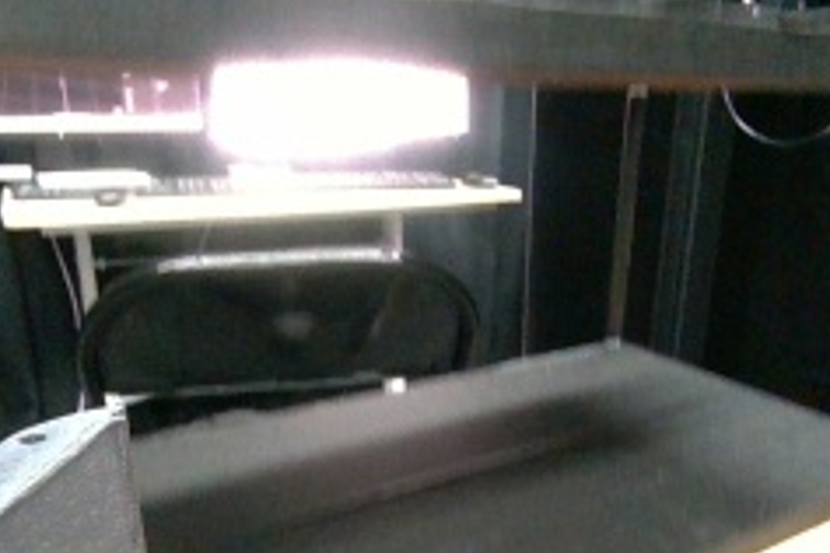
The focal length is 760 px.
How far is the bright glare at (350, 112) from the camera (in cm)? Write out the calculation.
Physical size ≈ 69.7 cm
Opposite edges: (208, 112), (467, 112)
Apparent size = 467 - 208 = 259 px
Depth = focal length × physical size / apparent size = 760 × 69.7 / 259 = 204.5 cm
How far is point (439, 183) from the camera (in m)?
1.917
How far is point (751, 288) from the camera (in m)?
1.429
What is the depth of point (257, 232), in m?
1.851
